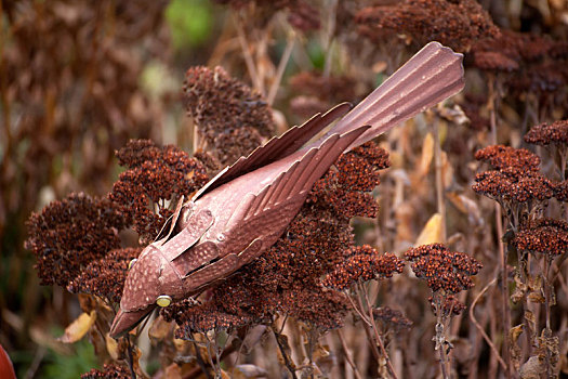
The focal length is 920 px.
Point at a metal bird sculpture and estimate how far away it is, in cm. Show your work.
Location: (273, 188)
Edge pixels: (110, 331), (451, 52)
Span in the image = sqrt((451 - 110)^2 + (331 - 52)^2) = 441 px
Real span: about 33.0 cm
Distance from the camera = focal length * real span / span in the image = 920 * 33.0 / 441 = 68.8 cm
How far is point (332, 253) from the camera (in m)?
0.717
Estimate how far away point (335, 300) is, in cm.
73.6
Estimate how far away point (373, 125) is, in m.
0.729
